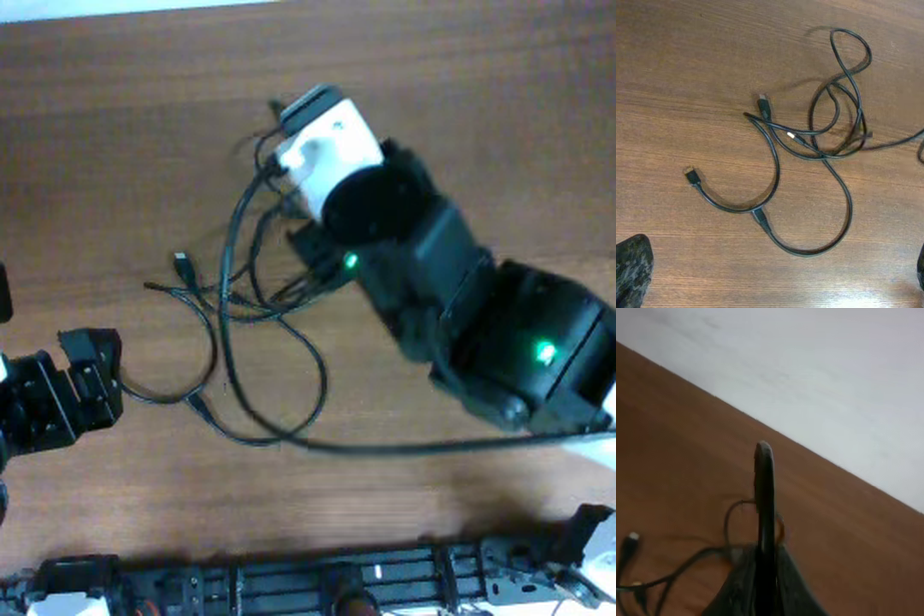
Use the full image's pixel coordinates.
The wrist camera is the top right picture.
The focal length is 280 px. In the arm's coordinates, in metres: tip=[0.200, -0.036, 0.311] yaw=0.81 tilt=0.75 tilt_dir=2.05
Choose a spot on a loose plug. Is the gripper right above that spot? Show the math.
Loose plug: pixel (694, 176)
Going straight down, the gripper lands at: (722, 229)
Gap right in the image ≈ -0.046 m
Gap up in the image ≈ 0.073 m
Image right, in the arm's axes = (cos(yaw), sin(yaw)) = (cos(0.81), sin(0.81)) = (0.689, 0.724)
Image up, in the arm's axes = (-sin(yaw), cos(yaw)) = (-0.724, 0.689)
Move = gap right × image right + gap up × image up = -0.046 × (0.689, 0.724) + 0.073 × (-0.724, 0.689) = (-0.085, 0.017) m
Goal = tip + move = (0.200, -0.036) + (-0.085, 0.017) = (0.115, -0.019) m
Length of the move = √((-0.085)² + 0.017²) = 0.087 m
Lined up (within 0.02 m)? 0.087 ≥ 0.02, so no
